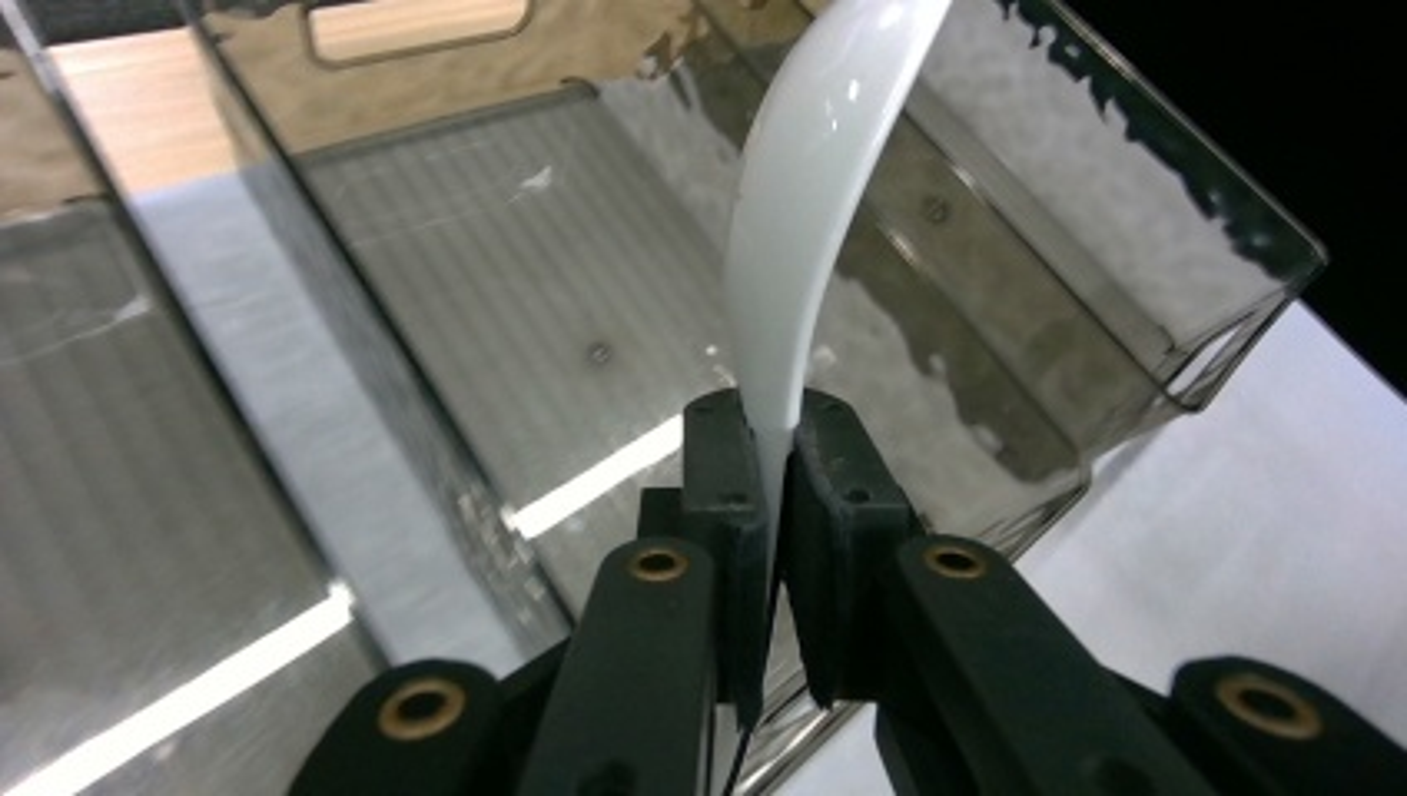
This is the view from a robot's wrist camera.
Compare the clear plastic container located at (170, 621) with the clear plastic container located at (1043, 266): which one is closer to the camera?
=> The clear plastic container located at (170, 621)
